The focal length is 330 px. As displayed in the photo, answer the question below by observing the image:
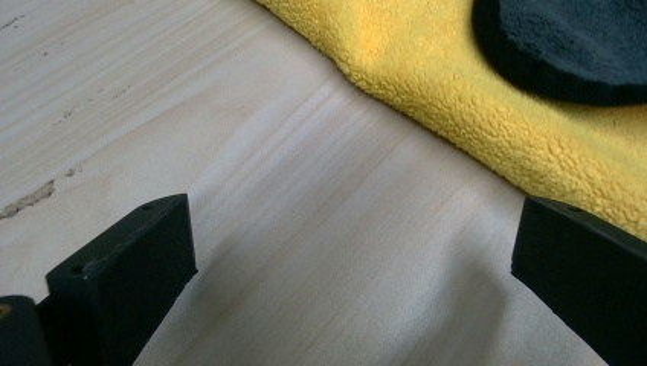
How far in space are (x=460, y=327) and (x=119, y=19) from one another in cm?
17.8

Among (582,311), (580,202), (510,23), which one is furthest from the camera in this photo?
(510,23)

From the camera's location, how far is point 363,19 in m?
0.13

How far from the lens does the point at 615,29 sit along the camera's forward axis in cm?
12.7

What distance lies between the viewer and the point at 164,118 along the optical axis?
0.407ft

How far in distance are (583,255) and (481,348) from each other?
1.75 inches

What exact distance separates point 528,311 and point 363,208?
58 mm

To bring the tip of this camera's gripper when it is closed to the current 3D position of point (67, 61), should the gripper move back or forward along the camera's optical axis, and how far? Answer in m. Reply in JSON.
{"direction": "forward", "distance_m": 0.020}

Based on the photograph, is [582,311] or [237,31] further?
[237,31]

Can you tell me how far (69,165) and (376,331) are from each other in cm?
11.8

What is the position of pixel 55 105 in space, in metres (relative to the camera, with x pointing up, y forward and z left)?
(0.030, 0.126, 0.103)

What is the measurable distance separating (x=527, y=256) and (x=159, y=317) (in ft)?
0.29

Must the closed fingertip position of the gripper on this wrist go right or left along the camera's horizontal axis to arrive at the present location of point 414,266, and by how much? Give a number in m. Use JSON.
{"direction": "right", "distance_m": 0.019}

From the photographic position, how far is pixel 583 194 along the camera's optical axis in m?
0.10

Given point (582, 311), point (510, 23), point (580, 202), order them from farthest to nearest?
point (510, 23), point (580, 202), point (582, 311)

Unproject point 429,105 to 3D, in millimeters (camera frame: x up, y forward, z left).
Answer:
(27, 114, -36)

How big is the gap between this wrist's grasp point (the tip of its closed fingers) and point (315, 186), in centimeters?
1.4

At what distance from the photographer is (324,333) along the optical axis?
0.317 feet

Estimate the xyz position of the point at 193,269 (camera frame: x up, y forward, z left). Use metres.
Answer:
(-0.023, 0.088, 0.035)

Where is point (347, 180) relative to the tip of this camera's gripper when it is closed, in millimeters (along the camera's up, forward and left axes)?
(8, 1, 1)

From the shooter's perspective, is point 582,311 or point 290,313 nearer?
point 582,311

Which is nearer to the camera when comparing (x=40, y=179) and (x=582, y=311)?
(x=582, y=311)

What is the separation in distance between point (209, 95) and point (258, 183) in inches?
1.69

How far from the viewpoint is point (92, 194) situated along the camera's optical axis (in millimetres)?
112

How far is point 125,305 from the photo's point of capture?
0.203 ft

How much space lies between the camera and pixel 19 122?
123 mm

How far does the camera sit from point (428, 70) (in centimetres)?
11.4
